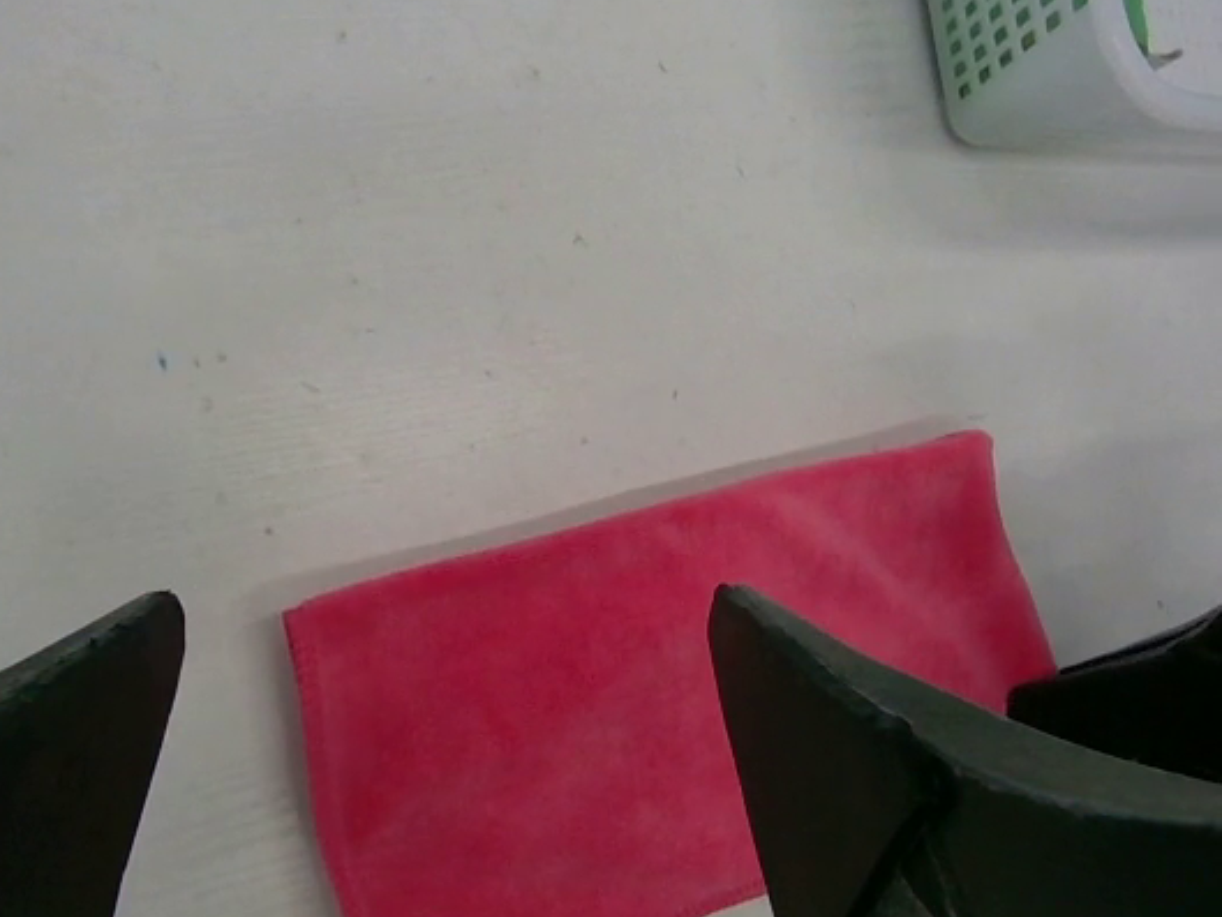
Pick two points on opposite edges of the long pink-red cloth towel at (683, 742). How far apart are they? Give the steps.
Physical size ≈ 14.7 cm
Endpoints: (623, 516), (727, 907)
Size in the image = √((727 − 623)² + (907 − 516)²) = 405 px
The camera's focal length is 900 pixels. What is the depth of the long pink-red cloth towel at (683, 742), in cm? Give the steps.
Depth = focal length × physical size ÷ size in the image = 900 × 14.7 ÷ 405 = 32.7 cm
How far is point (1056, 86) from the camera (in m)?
0.354
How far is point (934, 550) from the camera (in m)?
0.381
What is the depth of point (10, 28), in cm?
28.0
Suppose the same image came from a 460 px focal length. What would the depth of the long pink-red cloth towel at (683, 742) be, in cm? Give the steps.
Depth = focal length × physical size ÷ size in the image = 460 × 14.7 ÷ 405 = 16.7 cm
